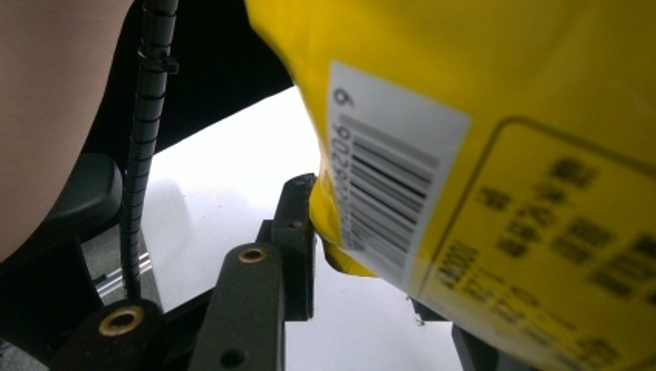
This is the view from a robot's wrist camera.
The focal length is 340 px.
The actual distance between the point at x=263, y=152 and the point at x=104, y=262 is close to 116 centimeters.
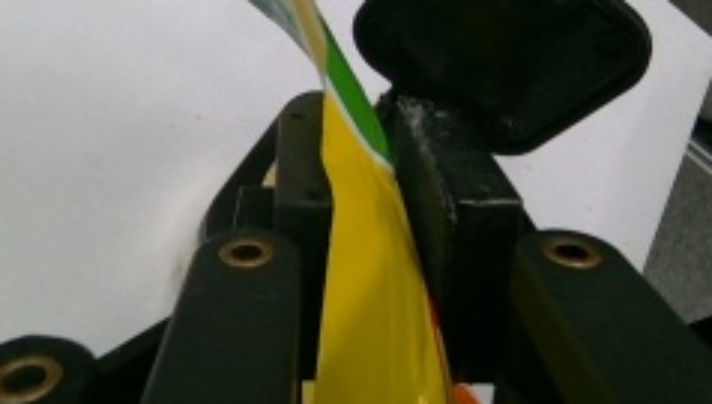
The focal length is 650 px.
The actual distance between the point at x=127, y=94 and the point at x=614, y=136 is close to 27 centimeters.
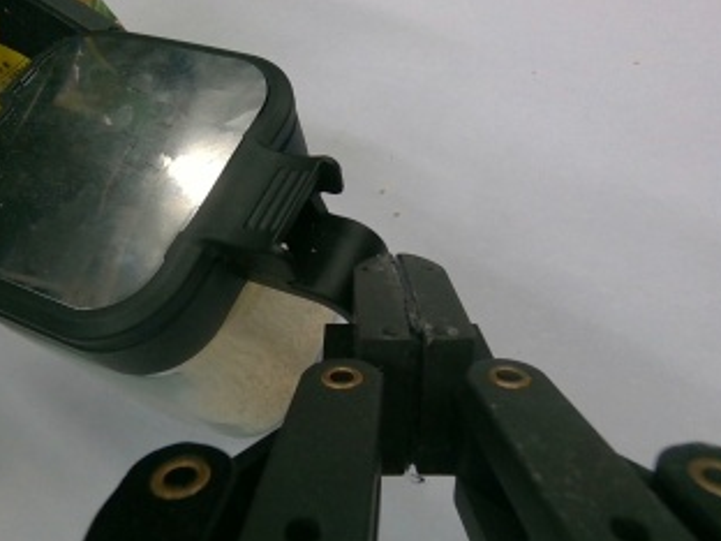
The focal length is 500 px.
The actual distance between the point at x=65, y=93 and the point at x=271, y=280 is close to 7 centimeters.
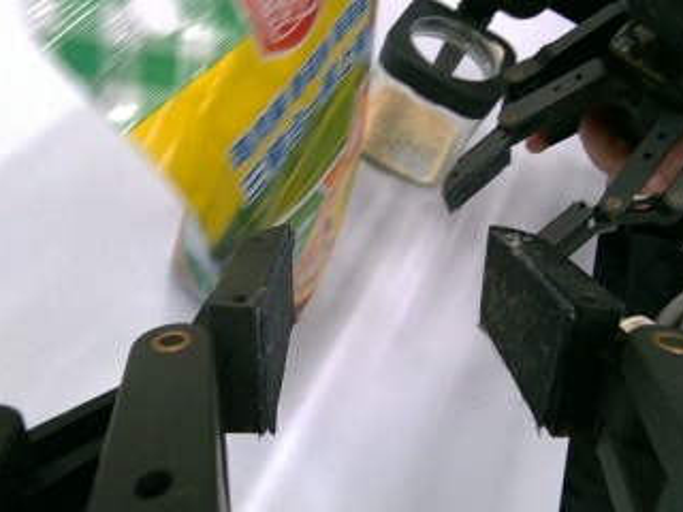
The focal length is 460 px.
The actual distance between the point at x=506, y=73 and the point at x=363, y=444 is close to 19 centimeters.
